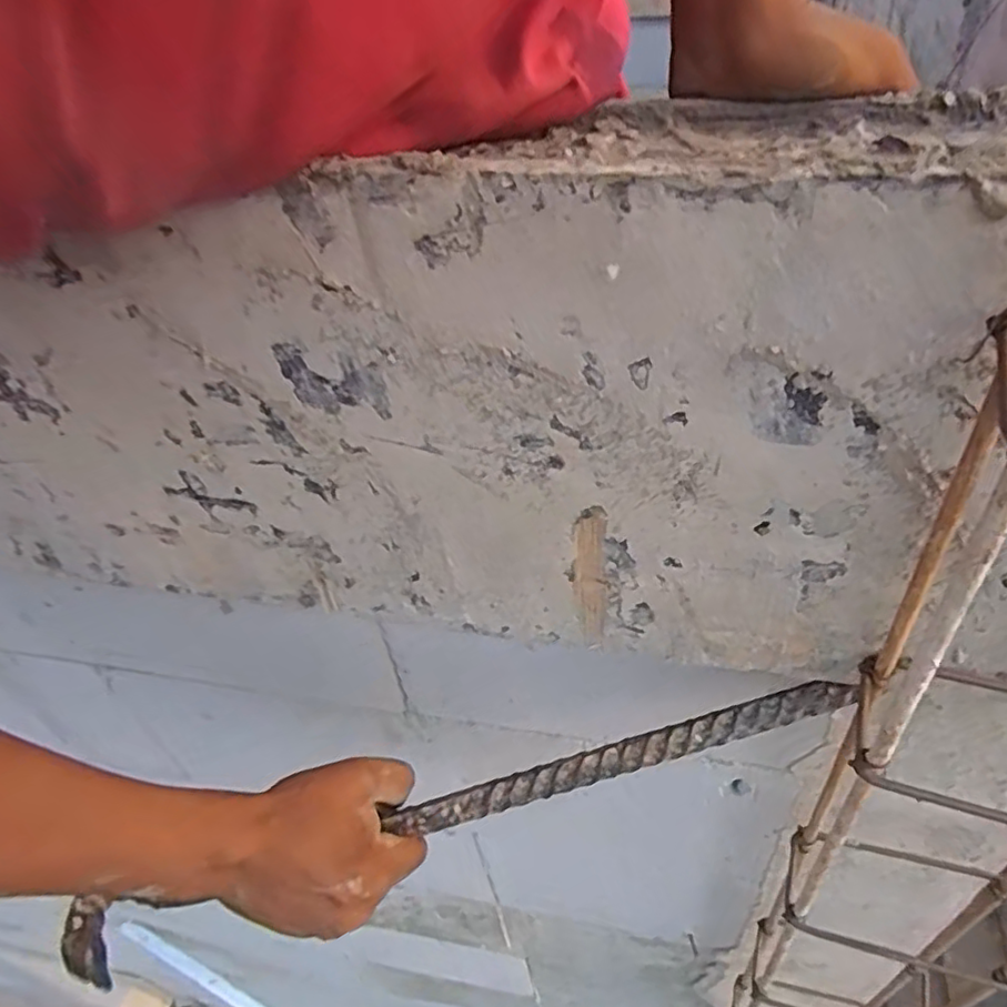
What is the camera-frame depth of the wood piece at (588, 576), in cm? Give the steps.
Opposite edges: (589, 509), (592, 645)
True size parallel to the image plane ≈ 7.0 cm
Apparent size = √((592 - 589)² + (645 - 509)²) = 136 px
Focal length ≈ 670 px
Distance from the camera = focal length × true size / apparent size = 670 × 7.0 / 136 = 34.5 cm
